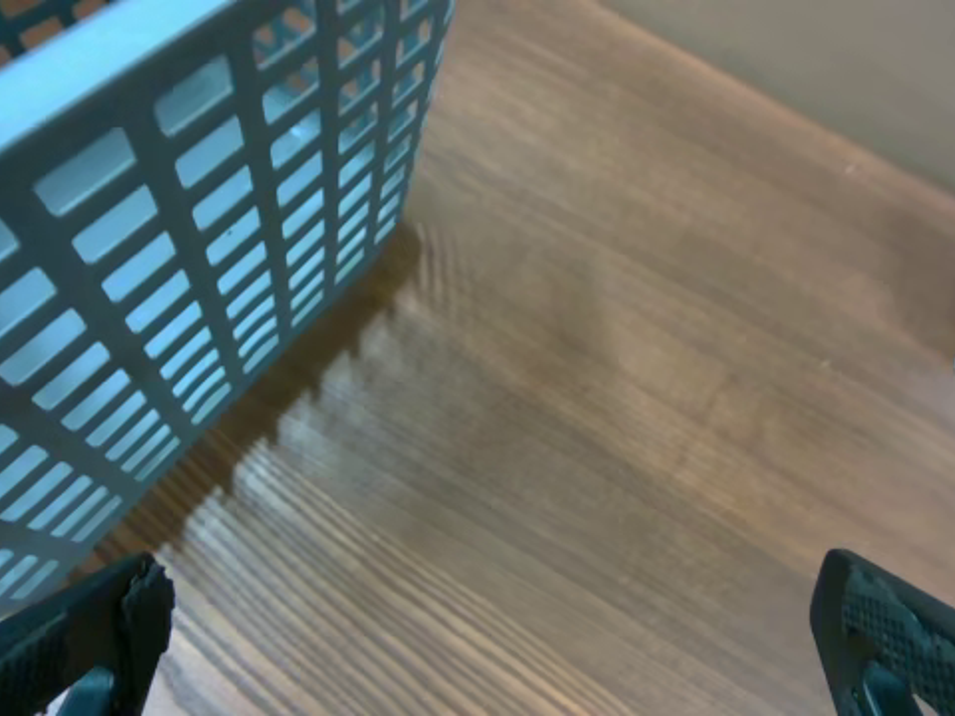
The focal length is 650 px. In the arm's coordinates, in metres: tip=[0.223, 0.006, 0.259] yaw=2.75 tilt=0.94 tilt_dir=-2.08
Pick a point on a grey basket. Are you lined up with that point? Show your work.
Grey basket: at (158, 205)
Going straight down, the gripper lands at: (403, 658)
Gap right in the image ≈ -0.090 m
Gap up in the image ≈ 0.113 m
Image right, in the arm's axes = (cos(yaw), sin(yaw)) = (cos(2.75), sin(2.75)) = (-0.924, 0.382)
Image up, in the arm's axes = (-sin(yaw), cos(yaw)) = (-0.382, -0.924)
Move = gap right · image right + gap up · image up = -0.090 · (-0.924, 0.382) + 0.113 · (-0.382, -0.924) = (0.040, -0.139) m
New position = tip + move = (0.223, 0.006) + (0.040, -0.139) = (0.263, -0.133) m
Distance to move = √(0.040² + (-0.139)²) = 0.145 m
Lined up (within 0.02 m)? 0.145 ≥ 0.02, so no
